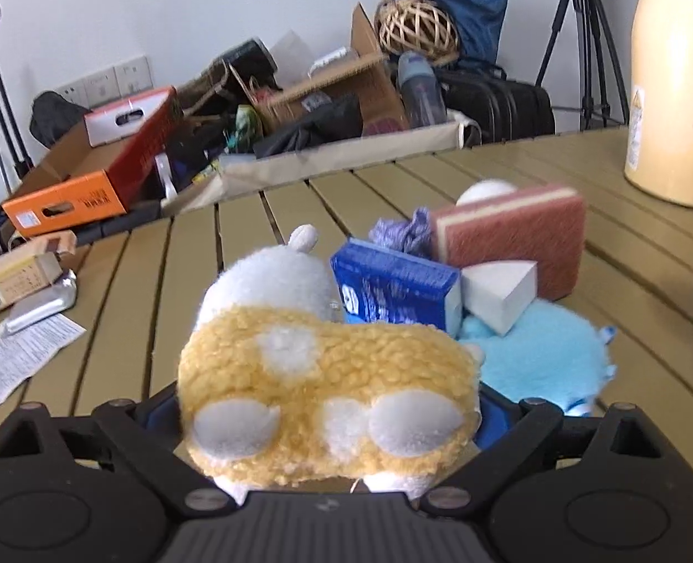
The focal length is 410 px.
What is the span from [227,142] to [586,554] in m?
0.653

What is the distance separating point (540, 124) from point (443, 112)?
0.984ft

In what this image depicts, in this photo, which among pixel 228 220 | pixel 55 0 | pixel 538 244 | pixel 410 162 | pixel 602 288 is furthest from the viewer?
pixel 55 0

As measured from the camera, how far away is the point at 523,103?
76.2cm

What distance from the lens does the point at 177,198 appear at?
524 mm

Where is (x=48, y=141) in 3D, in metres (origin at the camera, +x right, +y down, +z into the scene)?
(-0.688, -0.326, 0.736)

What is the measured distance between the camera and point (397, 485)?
10.5 centimetres

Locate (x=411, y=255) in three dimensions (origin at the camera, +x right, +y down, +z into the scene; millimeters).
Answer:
(35, -14, 224)

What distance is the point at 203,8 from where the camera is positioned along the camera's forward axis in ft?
2.637

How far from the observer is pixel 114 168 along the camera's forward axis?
0.484 m

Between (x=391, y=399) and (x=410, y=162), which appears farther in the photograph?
(x=410, y=162)

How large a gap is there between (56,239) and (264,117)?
0.421 m

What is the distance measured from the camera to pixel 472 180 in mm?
458

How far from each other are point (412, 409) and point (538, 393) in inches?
3.61

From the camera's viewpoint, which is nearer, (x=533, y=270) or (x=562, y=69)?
(x=533, y=270)

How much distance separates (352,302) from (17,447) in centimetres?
19.9

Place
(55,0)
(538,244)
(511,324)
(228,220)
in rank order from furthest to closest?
1. (55,0)
2. (228,220)
3. (538,244)
4. (511,324)

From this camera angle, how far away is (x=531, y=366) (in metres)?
0.167

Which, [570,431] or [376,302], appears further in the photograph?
[376,302]

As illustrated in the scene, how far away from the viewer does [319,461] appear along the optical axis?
102 millimetres

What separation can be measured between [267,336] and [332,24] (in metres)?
1.041

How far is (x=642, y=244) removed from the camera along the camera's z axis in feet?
0.979

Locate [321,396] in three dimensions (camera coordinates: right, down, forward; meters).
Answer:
(-0.006, 0.030, 0.104)
